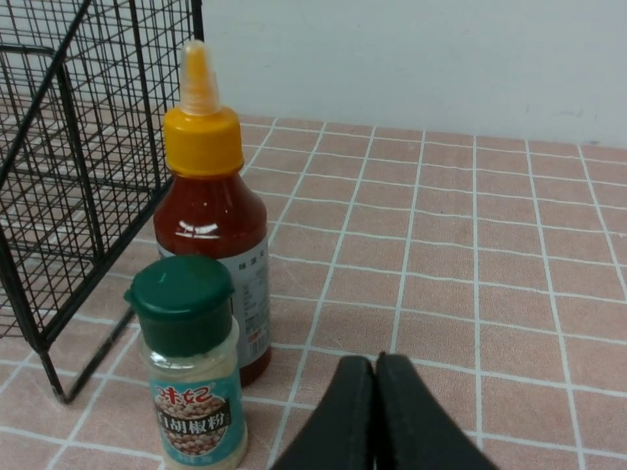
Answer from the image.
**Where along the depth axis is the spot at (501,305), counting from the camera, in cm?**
37.8 centimeters

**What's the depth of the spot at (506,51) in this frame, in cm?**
53.1 centimeters

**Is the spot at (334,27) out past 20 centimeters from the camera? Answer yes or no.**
yes

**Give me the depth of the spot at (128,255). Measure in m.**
0.428 meters

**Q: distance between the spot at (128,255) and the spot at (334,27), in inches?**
11.2 inches

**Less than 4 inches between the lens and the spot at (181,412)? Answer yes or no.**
no

